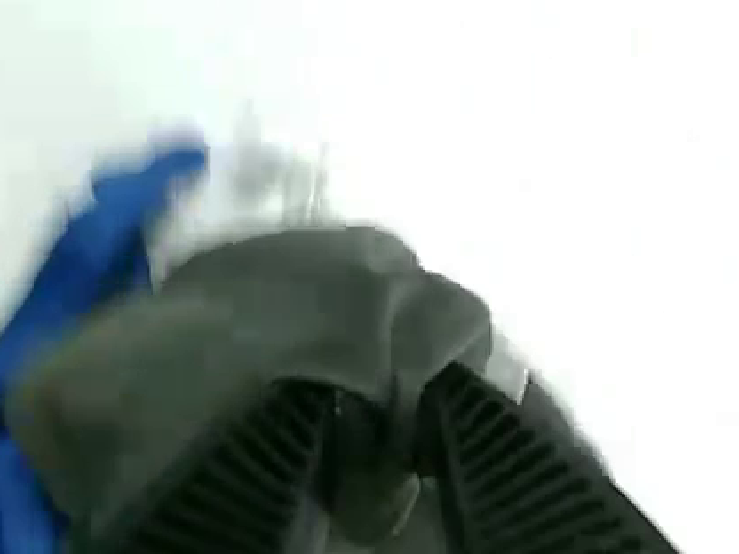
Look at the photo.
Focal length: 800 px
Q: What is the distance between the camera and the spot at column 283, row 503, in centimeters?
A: approximately 9.7 cm
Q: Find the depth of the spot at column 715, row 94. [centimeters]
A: approximately 29.3 cm
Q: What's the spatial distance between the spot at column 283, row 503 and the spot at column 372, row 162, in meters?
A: approximately 0.249 m
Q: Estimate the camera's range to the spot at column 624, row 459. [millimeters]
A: approximately 294 mm
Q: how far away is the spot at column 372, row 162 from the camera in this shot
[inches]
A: approximately 13.2 in
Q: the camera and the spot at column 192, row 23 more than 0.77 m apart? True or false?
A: false
